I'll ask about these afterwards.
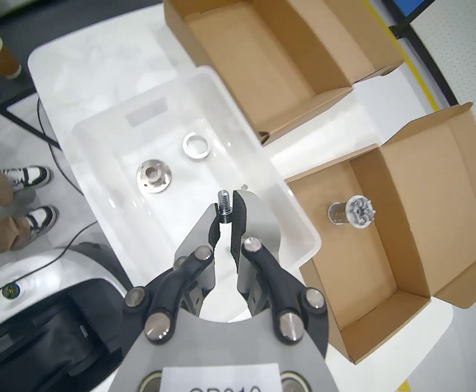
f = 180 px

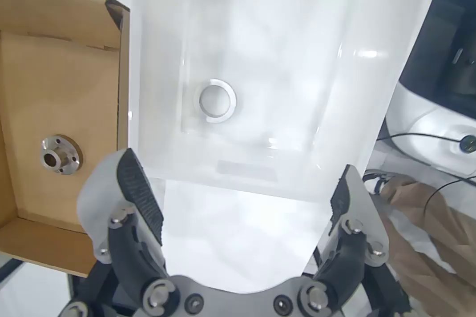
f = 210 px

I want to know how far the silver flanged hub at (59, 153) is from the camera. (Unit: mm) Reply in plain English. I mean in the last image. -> Somewhere near 274 mm.
